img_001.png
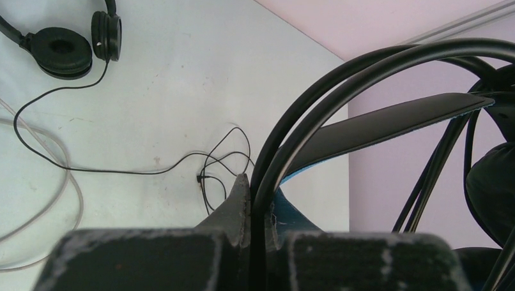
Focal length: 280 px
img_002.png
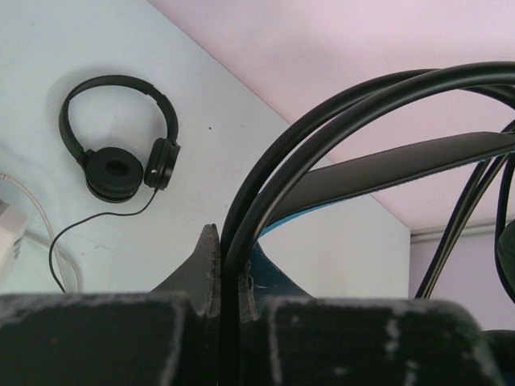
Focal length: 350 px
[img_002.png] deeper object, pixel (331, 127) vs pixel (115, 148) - Pixel (115, 148).
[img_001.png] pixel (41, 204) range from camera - 14.5 inches.
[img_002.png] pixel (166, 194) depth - 19.6 inches.
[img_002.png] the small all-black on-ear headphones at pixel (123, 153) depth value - 17.1 inches.
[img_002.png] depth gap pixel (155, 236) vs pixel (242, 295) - 15.3 inches.
